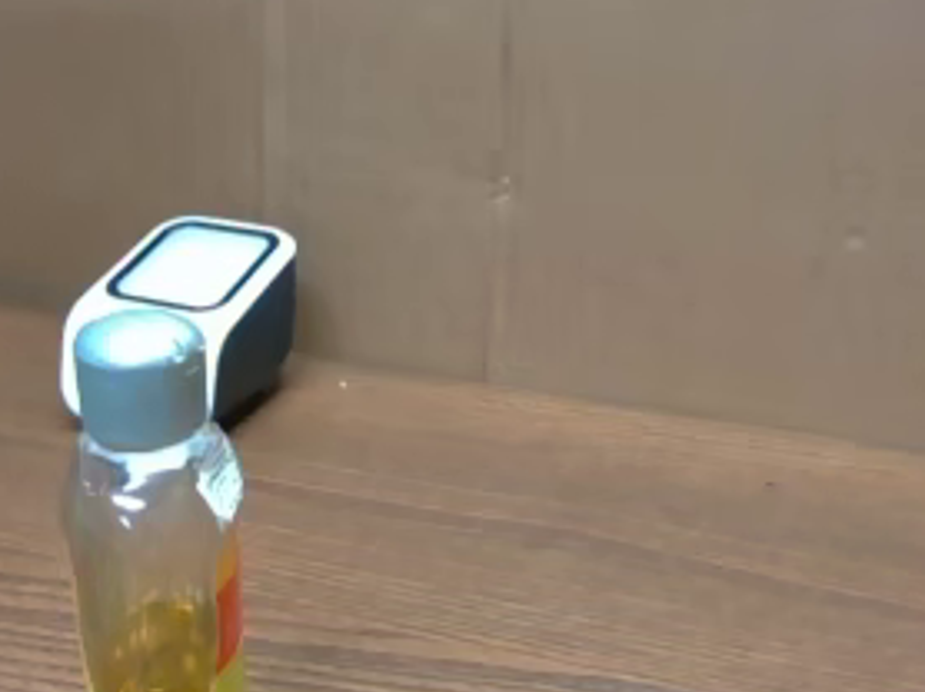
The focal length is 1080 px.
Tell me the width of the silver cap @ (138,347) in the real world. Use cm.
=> I'd say 3.0 cm.
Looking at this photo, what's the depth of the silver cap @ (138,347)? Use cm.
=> 25.4 cm, roughly.
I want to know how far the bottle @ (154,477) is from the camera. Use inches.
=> The camera is 10.4 in from the bottle @ (154,477).
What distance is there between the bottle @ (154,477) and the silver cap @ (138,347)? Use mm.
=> The distance is about 32 mm.
